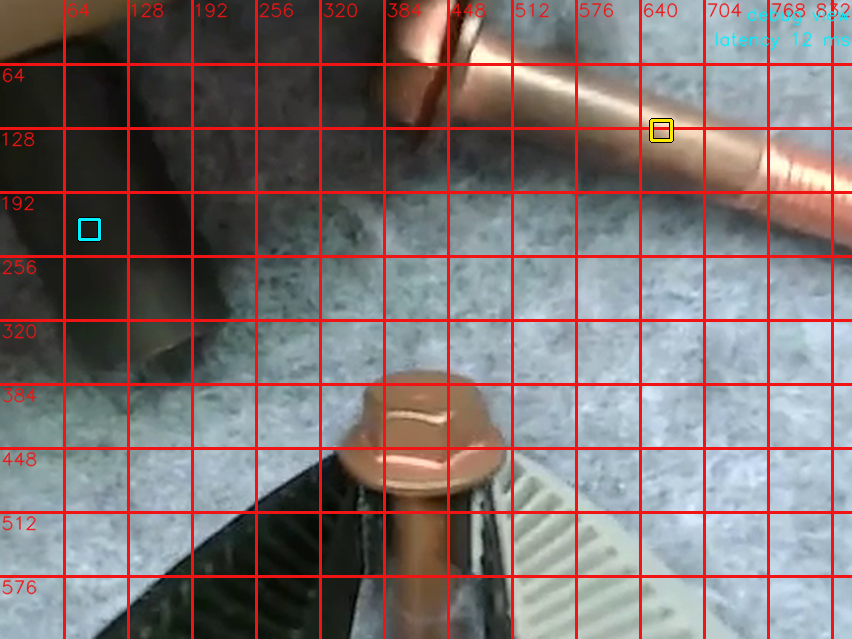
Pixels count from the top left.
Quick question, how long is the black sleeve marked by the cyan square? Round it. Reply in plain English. Approximately 4 centimetres.
